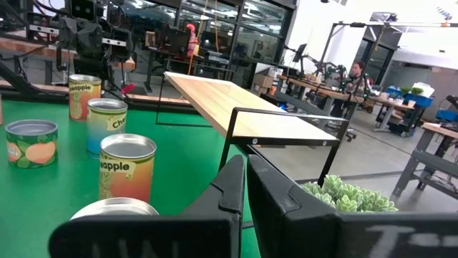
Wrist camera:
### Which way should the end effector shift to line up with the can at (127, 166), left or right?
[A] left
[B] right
[A] left

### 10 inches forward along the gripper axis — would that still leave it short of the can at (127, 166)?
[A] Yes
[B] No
[B] No

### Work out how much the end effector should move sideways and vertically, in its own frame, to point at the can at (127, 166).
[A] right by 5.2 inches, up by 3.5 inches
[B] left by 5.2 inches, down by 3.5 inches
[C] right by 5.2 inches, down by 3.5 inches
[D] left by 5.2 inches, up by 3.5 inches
[B] left by 5.2 inches, down by 3.5 inches

